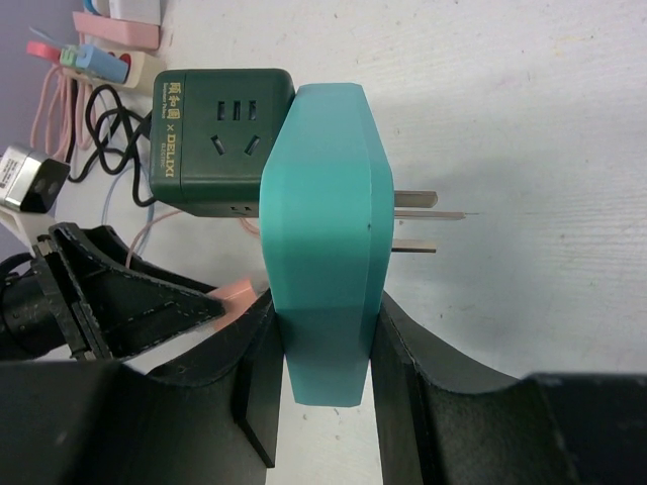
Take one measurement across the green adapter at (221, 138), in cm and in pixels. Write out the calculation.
True size ~ 6.0 cm
Edge pixels: (220, 216), (223, 70)
Size in the image = sqrt((223 - 220)**2 + (216 - 70)**2) = 146 px
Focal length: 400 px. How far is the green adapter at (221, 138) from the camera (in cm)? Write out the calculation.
Distance from the camera = focal length * true size / size in the image = 400 * 6.0 / 146 = 16.4 cm
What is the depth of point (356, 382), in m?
0.152
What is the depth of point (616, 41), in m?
0.208
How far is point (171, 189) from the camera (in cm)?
15.6
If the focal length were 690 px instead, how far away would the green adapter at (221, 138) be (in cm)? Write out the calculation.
Distance from the camera = focal length * true size / size in the image = 690 * 6.0 / 146 = 28.4 cm
